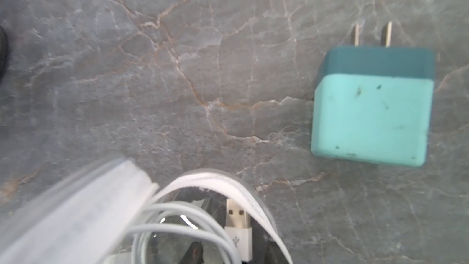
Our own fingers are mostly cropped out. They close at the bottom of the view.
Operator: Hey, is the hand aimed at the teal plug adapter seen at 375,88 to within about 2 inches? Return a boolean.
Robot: false
